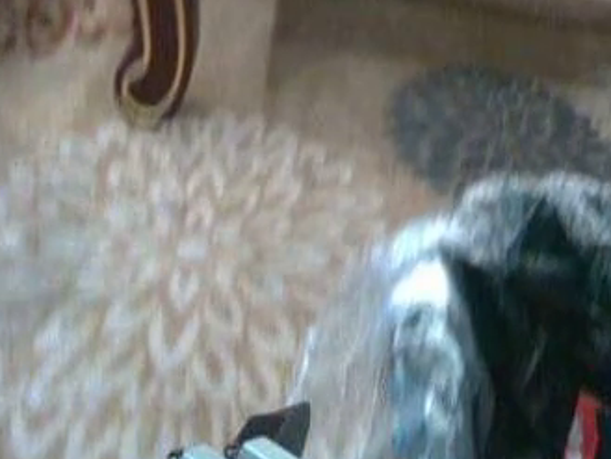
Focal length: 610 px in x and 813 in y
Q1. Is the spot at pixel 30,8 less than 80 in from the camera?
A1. Yes

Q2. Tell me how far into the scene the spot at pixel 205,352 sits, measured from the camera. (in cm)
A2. 56.4 cm

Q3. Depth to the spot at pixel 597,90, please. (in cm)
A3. 97.9 cm

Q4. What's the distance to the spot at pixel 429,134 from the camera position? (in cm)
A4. 83.3 cm

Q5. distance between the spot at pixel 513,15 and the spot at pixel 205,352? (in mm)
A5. 879 mm

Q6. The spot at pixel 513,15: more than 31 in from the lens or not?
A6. Yes

